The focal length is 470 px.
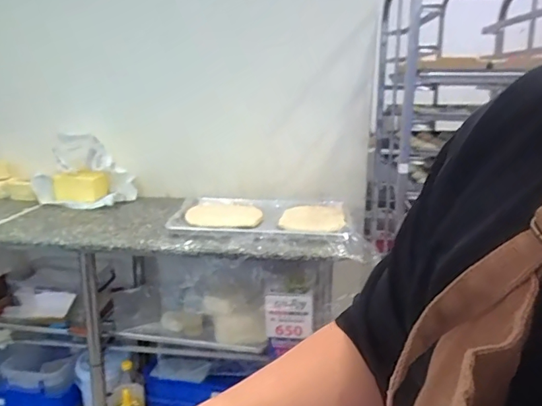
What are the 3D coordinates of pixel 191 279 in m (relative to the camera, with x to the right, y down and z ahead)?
(-0.241, 0.230, 1.405)

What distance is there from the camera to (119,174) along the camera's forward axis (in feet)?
6.609

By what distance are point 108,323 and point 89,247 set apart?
21.27 inches

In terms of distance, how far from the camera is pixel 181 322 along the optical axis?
69.05 inches

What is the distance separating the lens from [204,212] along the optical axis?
1.717 m

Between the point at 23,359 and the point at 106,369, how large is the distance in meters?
0.373

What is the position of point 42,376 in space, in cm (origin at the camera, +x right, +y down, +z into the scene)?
(-95.4, 72.3, 194.3)

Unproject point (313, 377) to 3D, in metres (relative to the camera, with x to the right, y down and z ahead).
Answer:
(0.035, 0.144, 0.384)

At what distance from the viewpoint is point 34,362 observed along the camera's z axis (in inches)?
76.87

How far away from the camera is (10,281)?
6.874 feet

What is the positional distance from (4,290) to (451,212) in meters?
2.220

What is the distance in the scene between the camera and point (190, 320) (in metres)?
1.740

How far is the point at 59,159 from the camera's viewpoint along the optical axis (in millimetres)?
1928

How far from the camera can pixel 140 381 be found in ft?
6.238

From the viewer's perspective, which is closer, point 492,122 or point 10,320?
point 492,122

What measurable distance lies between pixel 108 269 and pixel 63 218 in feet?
1.172

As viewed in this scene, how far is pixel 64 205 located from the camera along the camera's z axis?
1.944 metres

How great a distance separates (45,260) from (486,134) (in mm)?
2295

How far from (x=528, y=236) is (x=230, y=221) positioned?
1.463 m

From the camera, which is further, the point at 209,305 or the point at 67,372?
the point at 67,372

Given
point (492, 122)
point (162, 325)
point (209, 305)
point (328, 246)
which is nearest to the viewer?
point (492, 122)

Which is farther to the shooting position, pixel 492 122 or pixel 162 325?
pixel 162 325

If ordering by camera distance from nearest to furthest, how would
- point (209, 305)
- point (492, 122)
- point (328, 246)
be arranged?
point (492, 122) → point (328, 246) → point (209, 305)
